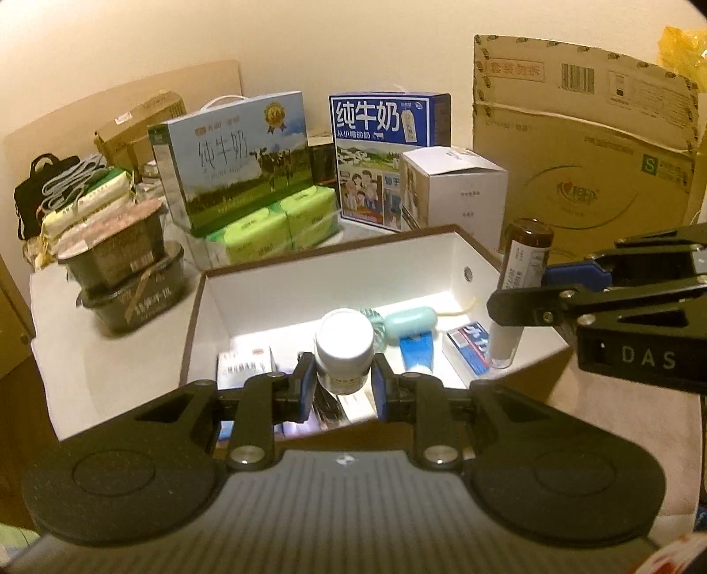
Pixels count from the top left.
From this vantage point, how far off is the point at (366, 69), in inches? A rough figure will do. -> Around 46 in.
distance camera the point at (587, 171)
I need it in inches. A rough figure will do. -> Roughly 15 in from the viewpoint.
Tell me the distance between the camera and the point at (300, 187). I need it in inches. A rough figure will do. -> Depth: 25 in.
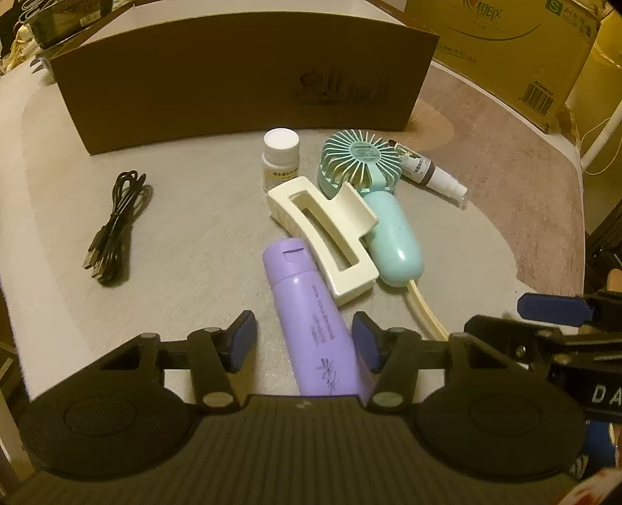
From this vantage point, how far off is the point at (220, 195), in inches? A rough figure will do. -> Around 8 in.
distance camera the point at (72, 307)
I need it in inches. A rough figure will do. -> Roughly 6 in from the viewpoint.
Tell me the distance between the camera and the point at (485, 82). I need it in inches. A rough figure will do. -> Depth: 16 in.
